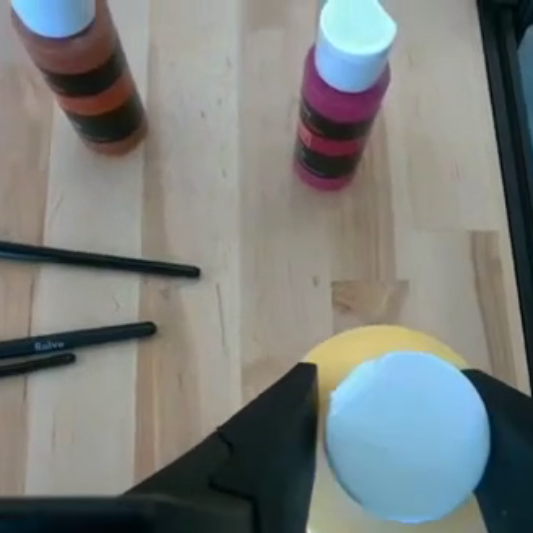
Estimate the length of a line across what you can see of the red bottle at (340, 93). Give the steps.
Real size ≈ 3.1 cm
Edge pixels: (301, 88), (380, 99)
Apparent size = √((380 − 301)² + (99 − 88)²) = 80 px
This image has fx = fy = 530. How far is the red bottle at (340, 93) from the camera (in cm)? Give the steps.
Distance from the camera = focal length × real size / apparent size = 530 × 3.1 / 80 = 20.5 cm
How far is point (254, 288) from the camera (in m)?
0.253
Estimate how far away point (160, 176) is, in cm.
25.9
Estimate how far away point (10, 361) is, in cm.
22.9
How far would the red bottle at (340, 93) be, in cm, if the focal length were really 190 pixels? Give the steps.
Distance from the camera = focal length × real size / apparent size = 190 × 3.1 / 80 = 7.4 cm
